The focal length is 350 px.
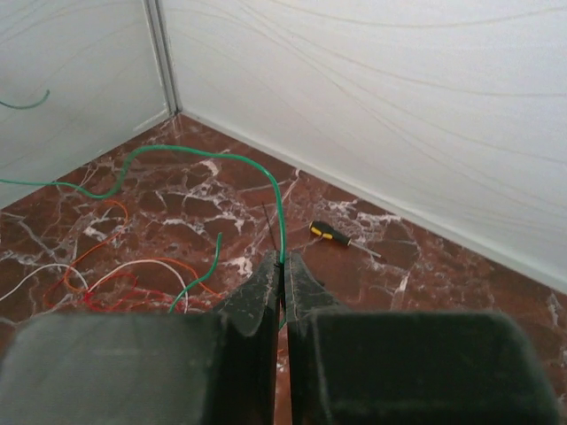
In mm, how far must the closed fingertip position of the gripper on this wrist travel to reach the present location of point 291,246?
511

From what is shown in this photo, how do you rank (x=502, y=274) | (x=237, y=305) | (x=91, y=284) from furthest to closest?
1. (x=502, y=274)
2. (x=91, y=284)
3. (x=237, y=305)

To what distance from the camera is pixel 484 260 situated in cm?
65.4

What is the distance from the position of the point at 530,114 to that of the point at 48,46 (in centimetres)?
86.9

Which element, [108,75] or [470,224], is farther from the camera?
[108,75]

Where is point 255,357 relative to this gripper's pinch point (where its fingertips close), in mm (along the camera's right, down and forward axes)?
(1, 2, -101)

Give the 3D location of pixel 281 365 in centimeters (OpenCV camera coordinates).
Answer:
(-0.1, 3.7, 8.4)

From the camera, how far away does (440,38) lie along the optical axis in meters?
0.51

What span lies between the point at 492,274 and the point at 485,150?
0.749ft

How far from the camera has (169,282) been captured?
1.946 ft

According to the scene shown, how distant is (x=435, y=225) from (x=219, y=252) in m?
0.43

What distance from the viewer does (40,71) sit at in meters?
0.69

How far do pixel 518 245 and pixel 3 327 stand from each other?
87.5 cm

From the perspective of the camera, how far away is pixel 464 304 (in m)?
0.59

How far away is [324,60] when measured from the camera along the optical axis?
2.125 ft

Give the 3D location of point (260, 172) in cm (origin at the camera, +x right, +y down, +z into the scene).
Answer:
(-5.8, -9.9, 80.2)

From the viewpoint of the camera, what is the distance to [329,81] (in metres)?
0.67

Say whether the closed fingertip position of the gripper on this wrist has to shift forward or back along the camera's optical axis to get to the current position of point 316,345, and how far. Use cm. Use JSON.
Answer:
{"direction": "back", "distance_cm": 11.5}

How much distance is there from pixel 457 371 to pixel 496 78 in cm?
59.5

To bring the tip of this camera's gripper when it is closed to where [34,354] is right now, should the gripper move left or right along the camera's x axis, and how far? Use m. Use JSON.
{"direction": "left", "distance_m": 0.017}

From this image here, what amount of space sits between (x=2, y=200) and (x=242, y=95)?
1.832ft

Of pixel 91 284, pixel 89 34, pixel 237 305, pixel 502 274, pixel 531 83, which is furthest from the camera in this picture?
pixel 89 34

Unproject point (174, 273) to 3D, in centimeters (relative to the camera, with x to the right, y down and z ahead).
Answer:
(-19.5, 10.1, 60.6)

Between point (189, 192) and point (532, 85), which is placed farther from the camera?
point (189, 192)

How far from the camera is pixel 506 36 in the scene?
1.529ft

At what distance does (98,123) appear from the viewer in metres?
0.84

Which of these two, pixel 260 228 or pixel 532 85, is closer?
pixel 532 85
